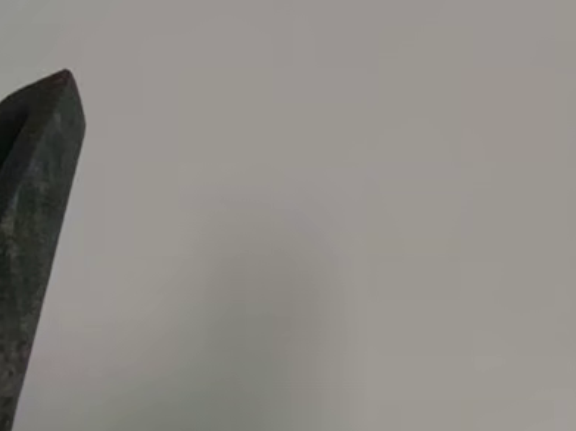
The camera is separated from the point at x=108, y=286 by 258 millimeters.
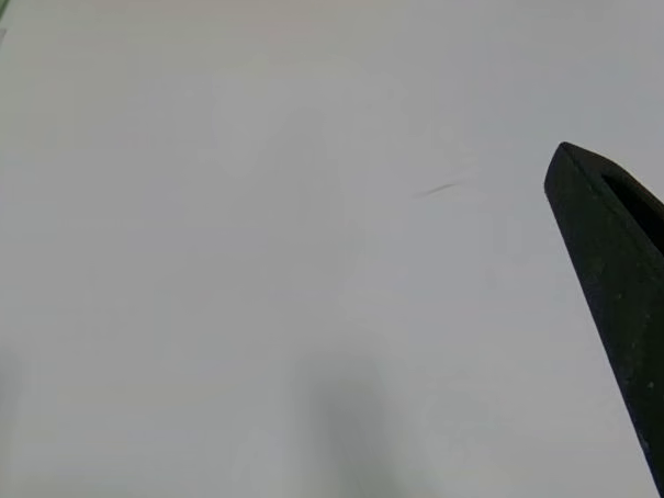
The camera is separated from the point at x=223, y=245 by 247 millimeters.
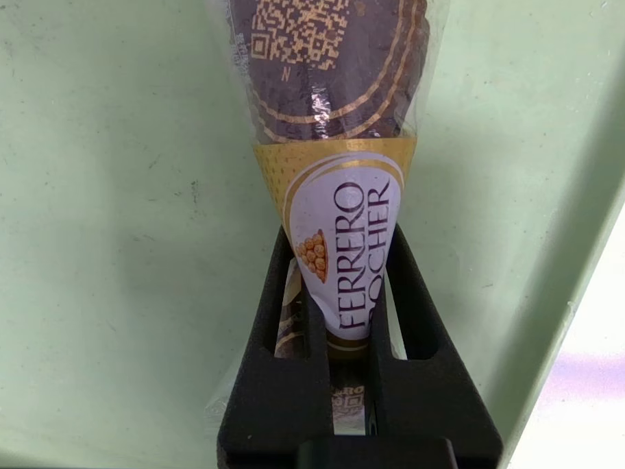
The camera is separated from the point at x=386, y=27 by 67 millimeters.
